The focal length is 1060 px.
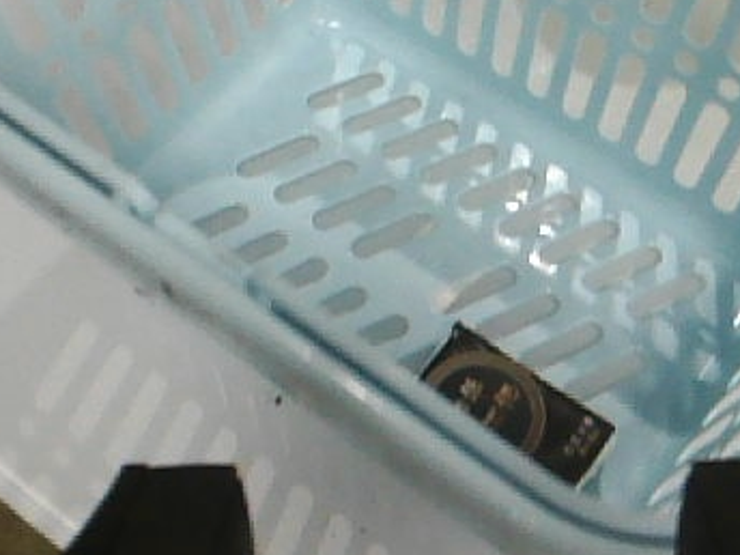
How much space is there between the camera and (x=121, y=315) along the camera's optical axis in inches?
17.75

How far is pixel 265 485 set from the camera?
41.8 cm

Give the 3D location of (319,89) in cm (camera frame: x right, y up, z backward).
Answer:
(-2.3, 8.7, -49.1)

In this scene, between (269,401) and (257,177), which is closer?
(269,401)

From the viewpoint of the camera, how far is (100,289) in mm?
456

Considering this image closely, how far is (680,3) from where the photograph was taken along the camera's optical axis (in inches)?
14.45

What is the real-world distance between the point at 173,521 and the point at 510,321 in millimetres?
343

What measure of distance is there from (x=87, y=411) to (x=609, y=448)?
0.208 metres

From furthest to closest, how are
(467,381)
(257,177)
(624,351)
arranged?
(257,177) → (624,351) → (467,381)

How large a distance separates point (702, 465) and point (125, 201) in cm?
18.4

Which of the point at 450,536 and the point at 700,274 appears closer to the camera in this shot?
the point at 450,536

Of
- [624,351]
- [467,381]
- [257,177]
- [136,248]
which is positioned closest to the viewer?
[136,248]

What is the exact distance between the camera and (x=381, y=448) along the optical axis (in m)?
0.240

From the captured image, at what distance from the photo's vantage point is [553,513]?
0.737ft

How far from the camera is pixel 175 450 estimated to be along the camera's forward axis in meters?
0.426

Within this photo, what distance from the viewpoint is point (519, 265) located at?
1.468ft

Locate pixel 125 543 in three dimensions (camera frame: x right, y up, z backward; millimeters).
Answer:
(-22, -24, -99)

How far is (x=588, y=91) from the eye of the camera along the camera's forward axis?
435 mm

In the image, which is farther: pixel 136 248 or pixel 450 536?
pixel 450 536

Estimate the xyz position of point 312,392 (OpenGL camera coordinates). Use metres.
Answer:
(-0.013, -0.026, -0.245)

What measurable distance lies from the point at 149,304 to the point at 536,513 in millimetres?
265

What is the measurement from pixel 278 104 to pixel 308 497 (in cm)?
18.0

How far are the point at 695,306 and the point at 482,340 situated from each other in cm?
9.6
